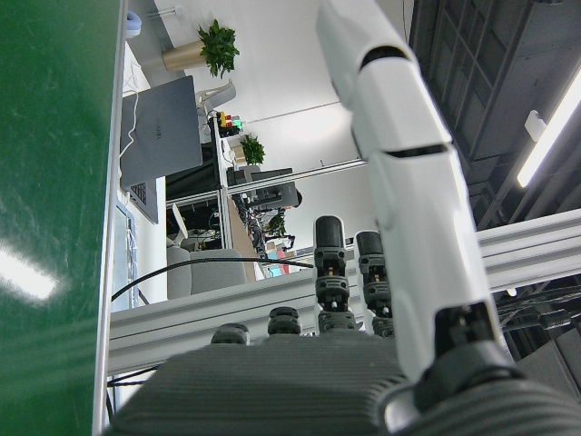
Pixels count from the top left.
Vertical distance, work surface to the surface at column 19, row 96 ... 0.000 m
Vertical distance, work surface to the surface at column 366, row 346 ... 0.163 m
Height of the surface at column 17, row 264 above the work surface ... 0.000 m
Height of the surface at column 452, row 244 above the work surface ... 0.178 m
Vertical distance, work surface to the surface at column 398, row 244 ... 0.170 m
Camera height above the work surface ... 0.154 m
